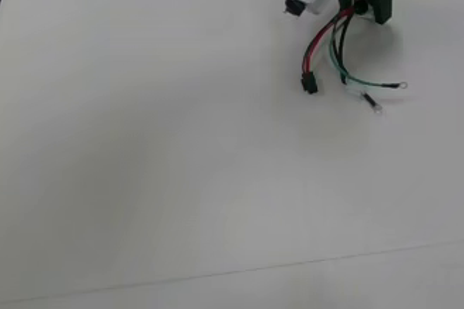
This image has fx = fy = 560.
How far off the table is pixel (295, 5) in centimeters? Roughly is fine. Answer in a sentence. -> Its height is 9 cm.
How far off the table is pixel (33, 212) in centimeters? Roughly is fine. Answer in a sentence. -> Its height is 0 cm.
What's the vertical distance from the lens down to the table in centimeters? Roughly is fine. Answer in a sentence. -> It's 46 cm up.
